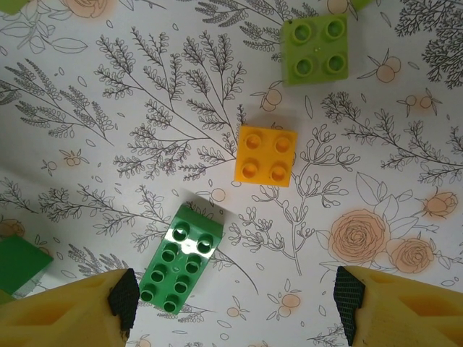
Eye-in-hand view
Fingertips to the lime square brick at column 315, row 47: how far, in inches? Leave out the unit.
5

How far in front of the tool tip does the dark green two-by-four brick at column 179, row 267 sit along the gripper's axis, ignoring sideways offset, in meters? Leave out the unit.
0.06

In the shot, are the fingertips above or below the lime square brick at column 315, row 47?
below

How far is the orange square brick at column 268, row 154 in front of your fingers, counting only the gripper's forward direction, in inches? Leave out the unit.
3

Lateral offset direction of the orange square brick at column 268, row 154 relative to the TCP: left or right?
right

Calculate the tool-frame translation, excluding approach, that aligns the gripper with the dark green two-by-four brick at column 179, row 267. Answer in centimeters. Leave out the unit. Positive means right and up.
(-3, -5)

